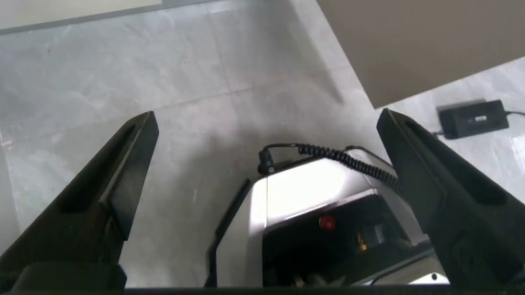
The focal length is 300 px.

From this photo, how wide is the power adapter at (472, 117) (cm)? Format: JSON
{"result_cm": 8.9}
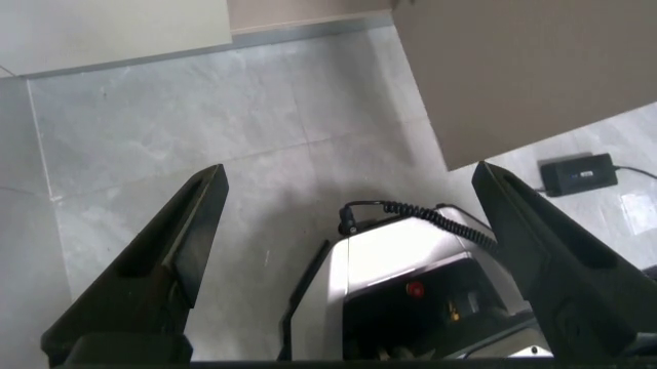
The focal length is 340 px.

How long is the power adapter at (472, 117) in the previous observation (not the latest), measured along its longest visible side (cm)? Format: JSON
{"result_cm": 20.9}
